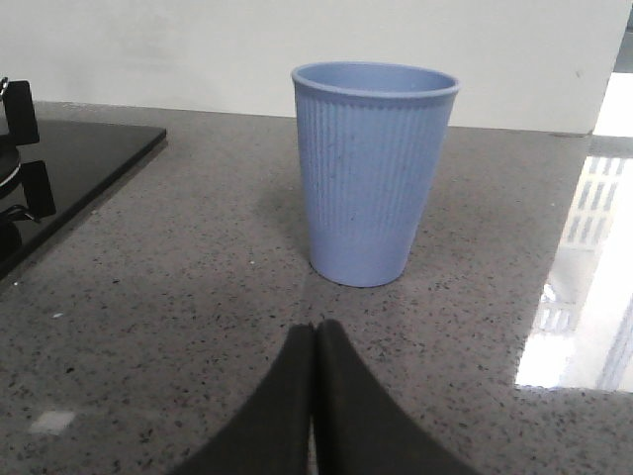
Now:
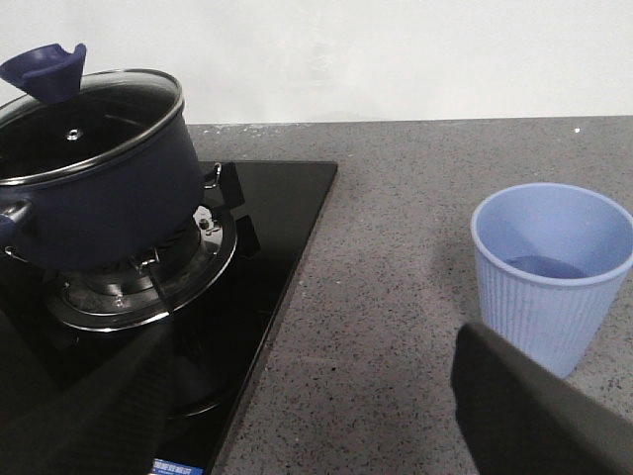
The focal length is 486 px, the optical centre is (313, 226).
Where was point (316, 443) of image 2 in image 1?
[69, 349]
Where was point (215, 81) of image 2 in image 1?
[33, 45]
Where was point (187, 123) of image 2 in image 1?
out of view
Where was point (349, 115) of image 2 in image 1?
[188, 102]
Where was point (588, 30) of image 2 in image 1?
[413, 36]
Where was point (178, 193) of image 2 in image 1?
out of view
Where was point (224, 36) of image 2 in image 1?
out of view
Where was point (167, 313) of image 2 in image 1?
out of view
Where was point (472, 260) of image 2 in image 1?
[302, 202]
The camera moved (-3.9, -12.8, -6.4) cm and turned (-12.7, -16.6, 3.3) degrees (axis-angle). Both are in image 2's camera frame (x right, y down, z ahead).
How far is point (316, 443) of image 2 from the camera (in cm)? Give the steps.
In image 1: (69, 349)
Lens distortion: small
Corrected for the turn = (69, 349) rotated by (12.7, 16.6, -3.3) degrees = (235, 241)
Parallax in y = 241 - 443 = -202 px
Pixels from centre = 241 - 226 = 15 px
Depth = (focal length × move down - pixels from centre × move ahead) / parallax = (486 × (-12.8) - 15 × (-6.4)) / (-202) = (-6220.8 - (-96)) / (-202) = -6124.8 / (-202) = 30.3 cm
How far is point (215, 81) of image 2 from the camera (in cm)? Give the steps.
In image 1: (33, 45)
Lens distortion: small
Corrected for the turn = (33, 45) rotated by (12.7, 16.6, -3.3) degrees = (167, -46)
Parallax in y = -46 - 81 = -127 px
Pixels from centre = -46 - 226 = -272 px
Depth = (focal length × move down - pixels from centre × move ahead) / parallax = (486 × (-12.8) - (-272) × (-6.4)) / (-127) = (-6220.8 - 1740.8) / (-127) = -7961.6 / (-127) = 62.7 cm
